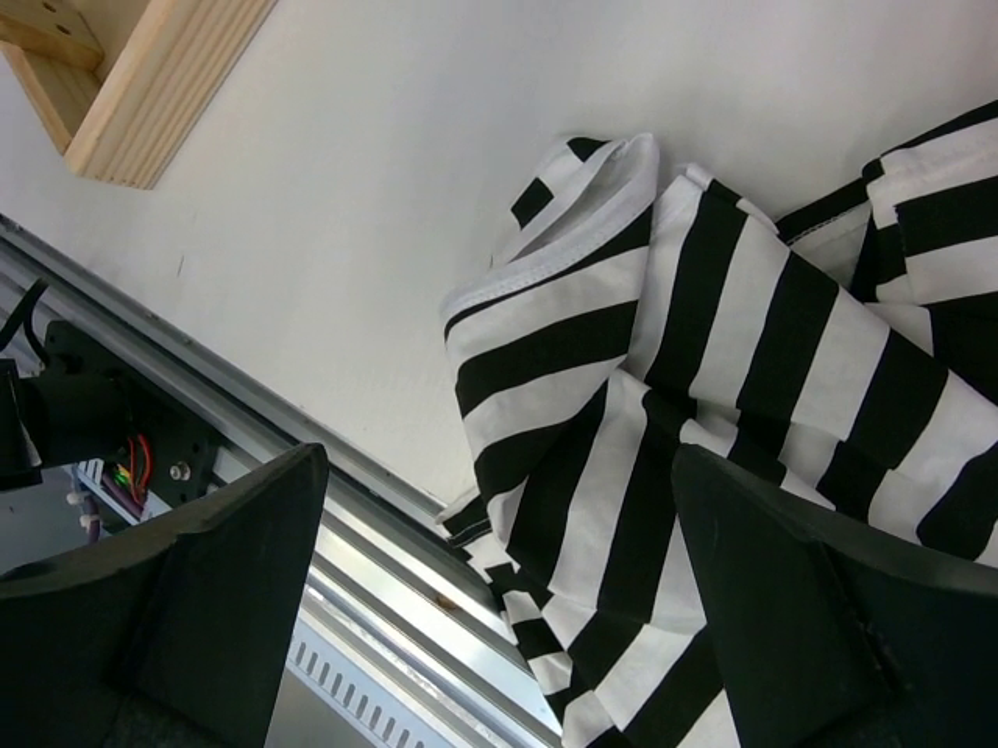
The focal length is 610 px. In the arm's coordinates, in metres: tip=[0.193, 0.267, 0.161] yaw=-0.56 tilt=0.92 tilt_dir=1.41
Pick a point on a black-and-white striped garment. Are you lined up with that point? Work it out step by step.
Black-and-white striped garment: at (643, 323)
Going straight down, the gripper lands at: (618, 418)
Error right in the image: about 0.007 m
Error up in the image: about 0.038 m
Image right, in the arm's axes = (cos(yaw), sin(yaw)) = (cos(-0.56), sin(-0.56)) = (0.847, -0.531)
Image up, in the arm's axes = (-sin(yaw), cos(yaw)) = (0.531, 0.847)
Move = error right * image right + error up * image up = 0.007 * (0.847, -0.531) + 0.038 * (0.531, 0.847) = (0.026, 0.028) m
Goal = tip + move = (0.193, 0.267) + (0.026, 0.028) = (0.219, 0.295) m
Distance to move = sqrt(0.026^2 + 0.028^2) = 0.038 m
Lined up (within 0.02 m)? 0.038 >= 0.02, so no
